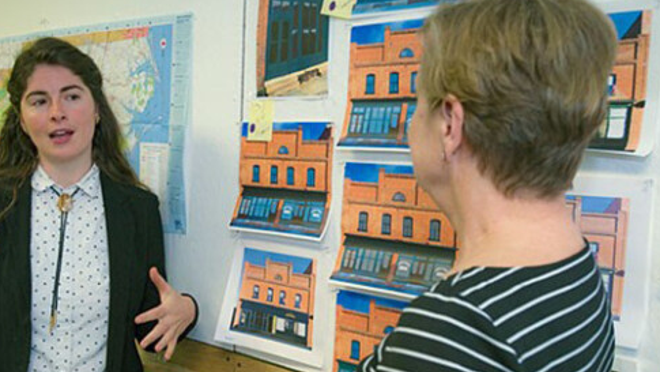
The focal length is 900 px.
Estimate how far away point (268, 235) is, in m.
1.720
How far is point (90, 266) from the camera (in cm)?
174.7
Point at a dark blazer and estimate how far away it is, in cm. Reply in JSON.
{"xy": [12, 300], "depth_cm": 171.4}
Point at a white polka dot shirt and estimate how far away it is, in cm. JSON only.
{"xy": [74, 293], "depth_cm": 172.7}
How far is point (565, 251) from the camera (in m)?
1.098
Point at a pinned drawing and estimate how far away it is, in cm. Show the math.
Pixel: (391, 233)
Endpoints: (365, 164), (414, 296)
Size in pixels = sqrt((414 - 365)**2 + (296 - 164)**2) = 141 px
Actual size ~ 24.3 cm
Depth = focal length * actual size / size in pixels = 900 * 24.3 / 141 = 155.1 cm
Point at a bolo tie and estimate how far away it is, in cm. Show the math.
Pixel: (63, 220)
Endpoints: (51, 333), (64, 192)
Size in pixels = sqrt((64 - 51)**2 + (333 - 192)**2) = 142 px
Actual size ~ 27.6 cm
Depth = focal length * actual size / size in pixels = 900 * 27.6 / 142 = 174.9 cm
